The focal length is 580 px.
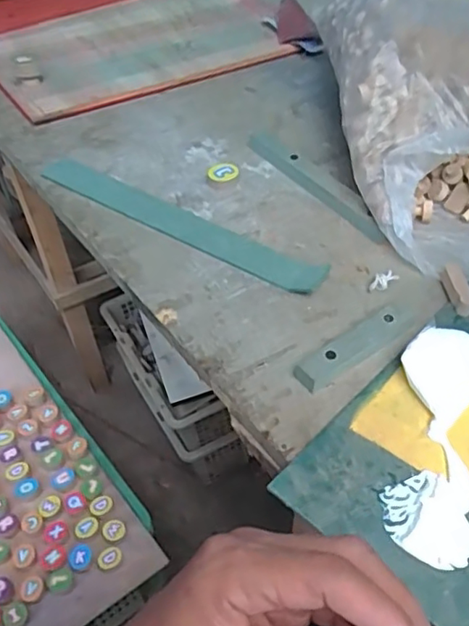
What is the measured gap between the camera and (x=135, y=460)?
126.9cm

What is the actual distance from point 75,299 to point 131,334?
0.121 meters

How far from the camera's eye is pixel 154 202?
1.836 feet

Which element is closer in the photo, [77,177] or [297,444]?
[297,444]

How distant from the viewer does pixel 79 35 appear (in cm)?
78.9

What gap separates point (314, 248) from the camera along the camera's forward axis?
1.694 feet

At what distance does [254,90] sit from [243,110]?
48 millimetres

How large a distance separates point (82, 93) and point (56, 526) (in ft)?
1.803

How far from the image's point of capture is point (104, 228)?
0.539 metres

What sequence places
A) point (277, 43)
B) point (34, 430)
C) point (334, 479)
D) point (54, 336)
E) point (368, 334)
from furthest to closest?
point (54, 336)
point (34, 430)
point (277, 43)
point (368, 334)
point (334, 479)

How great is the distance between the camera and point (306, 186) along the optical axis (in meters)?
0.571

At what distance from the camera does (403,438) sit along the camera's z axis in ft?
1.234

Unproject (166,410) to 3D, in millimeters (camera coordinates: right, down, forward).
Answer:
(-115, 169, 1006)

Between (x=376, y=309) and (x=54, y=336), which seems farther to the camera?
(x=54, y=336)

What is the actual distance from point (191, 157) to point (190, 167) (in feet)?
0.059

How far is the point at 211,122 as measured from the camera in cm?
66.8

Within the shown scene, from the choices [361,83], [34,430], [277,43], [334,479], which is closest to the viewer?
[334,479]

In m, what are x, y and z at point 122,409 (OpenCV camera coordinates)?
(-0.247, 0.219, 1.319)

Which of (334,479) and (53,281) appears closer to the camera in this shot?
(334,479)

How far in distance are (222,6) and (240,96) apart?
0.234 m

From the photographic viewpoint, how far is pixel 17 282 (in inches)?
61.64

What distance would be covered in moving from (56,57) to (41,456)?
539 mm

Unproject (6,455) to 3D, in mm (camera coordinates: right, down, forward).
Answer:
(-332, 212, 878)
